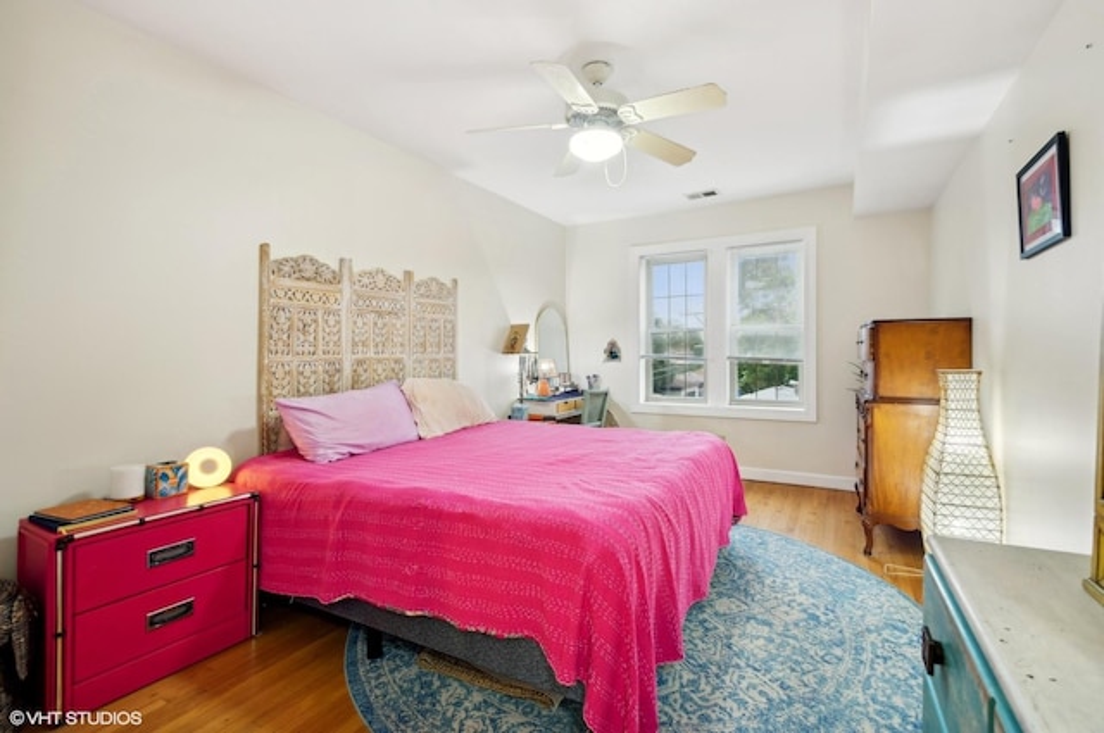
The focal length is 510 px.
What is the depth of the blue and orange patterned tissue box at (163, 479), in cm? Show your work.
Endpoints: (144, 479), (187, 479)
Real size ≈ 18.2 cm
Size in the image = 187 - 144 = 43 px
Depth = focal length * real size / size in the image = 510 * 18.2 / 43 = 215.9 cm
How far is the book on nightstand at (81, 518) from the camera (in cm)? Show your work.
Endpoints: (35, 524), (131, 503)
Real size ≈ 35.7 cm
Size in the image = sqrt((131 - 35)^2 + (524 - 503)^2) = 98 px
Depth = focal length * real size / size in the image = 510 * 35.7 / 98 = 185.8 cm
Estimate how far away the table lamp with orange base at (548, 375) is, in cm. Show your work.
Endpoints: (549, 358), (546, 396)
Real size ≈ 37.7 cm
Size in the image = sqrt((549 - 546)^2 + (396 - 358)^2) = 38 px
Depth = focal length * real size / size in the image = 510 * 37.7 / 38 = 506.0 cm
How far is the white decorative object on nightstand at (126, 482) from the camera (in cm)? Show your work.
Endpoints: (109, 482), (145, 482)
Real size ≈ 14.6 cm
Size in the image = 145 - 109 = 36 px
Depth = focal length * real size / size in the image = 510 * 14.6 / 36 = 206.8 cm
